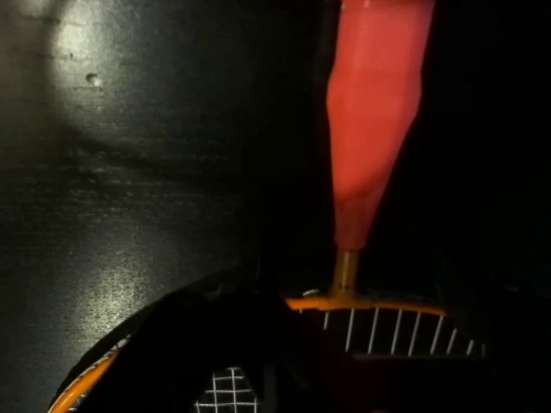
- Could you figure out which of the spot at pixel <31, 390> and the spot at pixel <138, 267> is farther away?
- the spot at pixel <31, 390>
- How far away does the spot at pixel <138, 62> sit from the point where this was shot, in centimeters?
- 12.9 cm
- What's the z-distance of the spot at pixel <5, 212> from the camera, in centimeters?
- 15.1 cm
- What depth would a depth sensor at the camera report for the spot at pixel <322, 77>, in centimeters?
- 13.3 cm
- What depth would a depth sensor at the camera report for the spot at pixel <342, 149>, in centimeters?
- 13.6 cm
